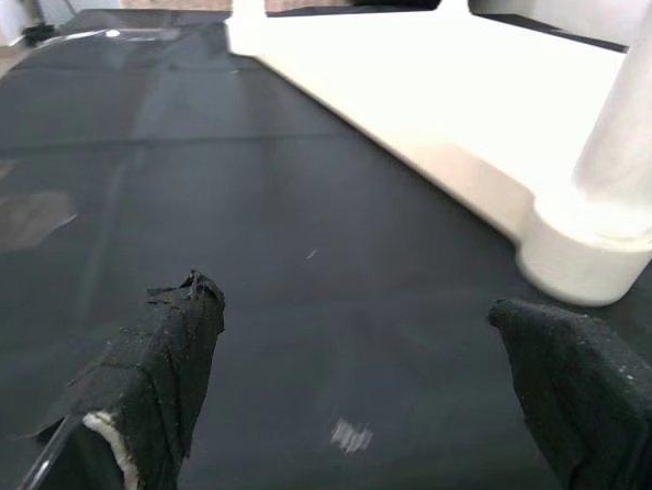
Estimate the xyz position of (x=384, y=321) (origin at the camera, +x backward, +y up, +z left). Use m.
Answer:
(-0.223, -0.038, -0.029)

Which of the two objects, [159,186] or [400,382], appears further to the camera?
[159,186]

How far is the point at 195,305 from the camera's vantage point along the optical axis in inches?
3.50

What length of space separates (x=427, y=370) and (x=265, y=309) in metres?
0.085

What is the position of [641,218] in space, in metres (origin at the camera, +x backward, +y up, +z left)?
(-0.203, 0.013, -0.147)

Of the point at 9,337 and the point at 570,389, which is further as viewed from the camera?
the point at 9,337

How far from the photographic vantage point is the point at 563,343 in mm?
77

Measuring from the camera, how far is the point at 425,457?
169 millimetres

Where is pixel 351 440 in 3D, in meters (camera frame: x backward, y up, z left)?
(-0.173, -0.077, -0.010)

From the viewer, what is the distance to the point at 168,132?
1.267 feet

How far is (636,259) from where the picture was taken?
0.208 metres

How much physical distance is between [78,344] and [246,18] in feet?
1.513

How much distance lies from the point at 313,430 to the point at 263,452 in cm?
2.1

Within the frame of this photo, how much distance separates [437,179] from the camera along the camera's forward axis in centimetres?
31.9

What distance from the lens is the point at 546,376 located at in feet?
0.269

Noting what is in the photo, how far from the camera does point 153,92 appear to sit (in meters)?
0.460

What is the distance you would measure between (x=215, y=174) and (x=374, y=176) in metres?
0.120

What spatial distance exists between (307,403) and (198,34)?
637 mm

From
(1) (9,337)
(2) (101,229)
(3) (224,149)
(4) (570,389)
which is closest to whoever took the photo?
(4) (570,389)

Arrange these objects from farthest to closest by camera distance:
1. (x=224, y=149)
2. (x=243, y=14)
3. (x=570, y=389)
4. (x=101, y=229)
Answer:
(x=243, y=14)
(x=224, y=149)
(x=101, y=229)
(x=570, y=389)

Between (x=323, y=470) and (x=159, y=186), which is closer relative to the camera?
(x=323, y=470)

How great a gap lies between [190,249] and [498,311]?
0.200 metres

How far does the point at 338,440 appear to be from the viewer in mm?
173
